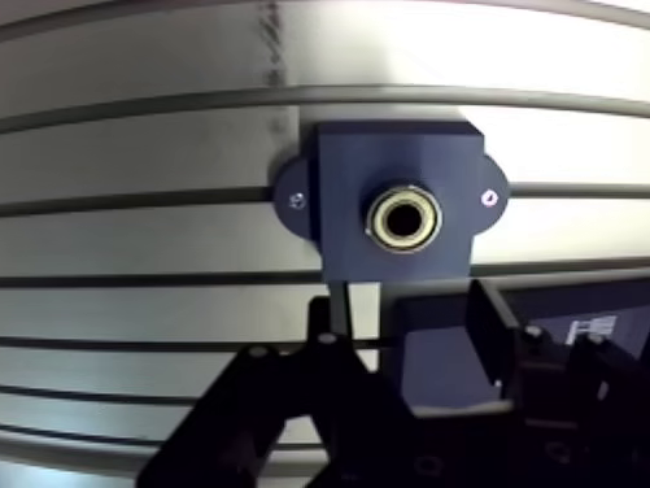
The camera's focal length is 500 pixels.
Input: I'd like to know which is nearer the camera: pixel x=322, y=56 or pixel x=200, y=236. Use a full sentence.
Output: Of pixel x=322, y=56 and pixel x=200, y=236, the camera is closer to pixel x=322, y=56.
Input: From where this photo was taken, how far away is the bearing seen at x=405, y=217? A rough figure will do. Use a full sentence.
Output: The photo places the bearing seen at x=405, y=217 at a depth of 22 centimeters.
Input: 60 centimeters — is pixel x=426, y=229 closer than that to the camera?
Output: Yes
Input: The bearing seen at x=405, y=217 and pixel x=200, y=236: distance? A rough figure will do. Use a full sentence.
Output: The distance from the bearing seen at x=405, y=217 to pixel x=200, y=236 is 11 centimeters.
